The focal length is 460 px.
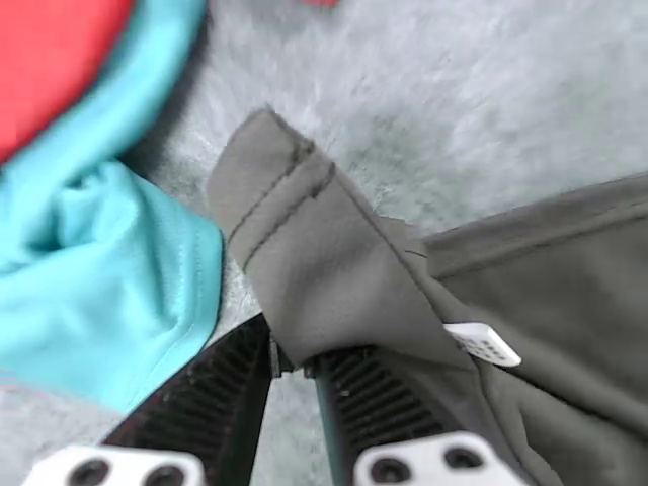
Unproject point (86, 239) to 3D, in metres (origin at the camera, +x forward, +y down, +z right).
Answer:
(0.152, 0.000, -0.074)

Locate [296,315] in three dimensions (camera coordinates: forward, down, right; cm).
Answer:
(11.2, 1.9, -0.4)

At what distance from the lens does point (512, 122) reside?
0.572 feet

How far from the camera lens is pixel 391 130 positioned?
0.569 ft

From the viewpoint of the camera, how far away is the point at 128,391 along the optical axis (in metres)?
0.186

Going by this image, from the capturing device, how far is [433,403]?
0.090 m

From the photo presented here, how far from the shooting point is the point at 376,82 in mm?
170

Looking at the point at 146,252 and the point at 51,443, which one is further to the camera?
the point at 51,443

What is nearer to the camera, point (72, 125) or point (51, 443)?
point (72, 125)

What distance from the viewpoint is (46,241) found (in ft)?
0.509

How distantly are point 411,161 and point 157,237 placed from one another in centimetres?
9.7

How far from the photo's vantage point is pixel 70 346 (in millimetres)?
170

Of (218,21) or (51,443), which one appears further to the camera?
(51,443)

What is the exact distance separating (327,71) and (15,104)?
104mm

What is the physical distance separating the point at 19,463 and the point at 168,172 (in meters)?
0.140

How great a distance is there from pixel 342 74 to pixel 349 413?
0.123 metres

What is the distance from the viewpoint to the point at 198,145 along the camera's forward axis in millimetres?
172

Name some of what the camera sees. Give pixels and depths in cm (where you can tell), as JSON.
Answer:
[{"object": "olive shirt", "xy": [334, 274]}, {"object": "teal shirt", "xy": [92, 274], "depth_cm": 14.9}]
